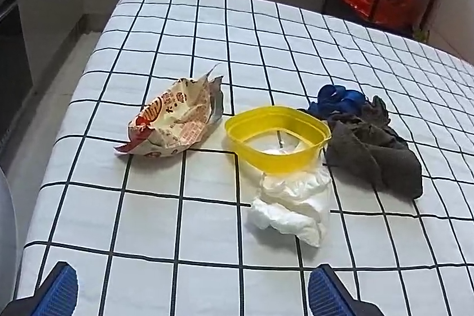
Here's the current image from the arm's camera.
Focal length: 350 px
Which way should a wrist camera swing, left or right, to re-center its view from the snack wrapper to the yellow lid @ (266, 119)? Right.
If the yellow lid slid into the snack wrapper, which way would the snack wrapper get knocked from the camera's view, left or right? Left.
